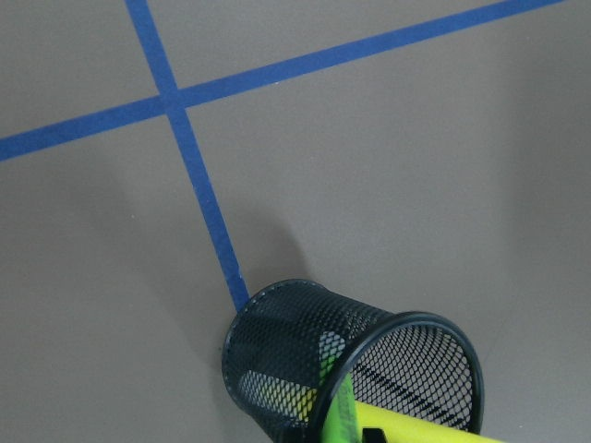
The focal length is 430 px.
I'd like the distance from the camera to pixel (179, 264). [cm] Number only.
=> 24.0
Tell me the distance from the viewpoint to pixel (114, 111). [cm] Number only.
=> 21.8
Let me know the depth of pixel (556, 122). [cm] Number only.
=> 30.2
